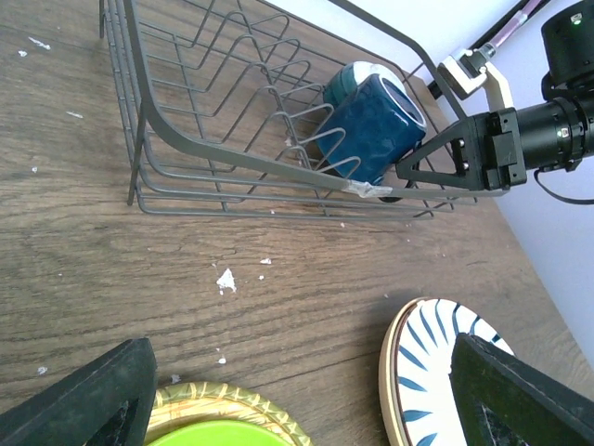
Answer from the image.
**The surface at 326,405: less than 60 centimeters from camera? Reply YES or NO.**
YES

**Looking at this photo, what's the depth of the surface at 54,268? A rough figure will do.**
around 21 centimeters

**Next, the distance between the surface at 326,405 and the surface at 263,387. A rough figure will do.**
around 5 centimeters

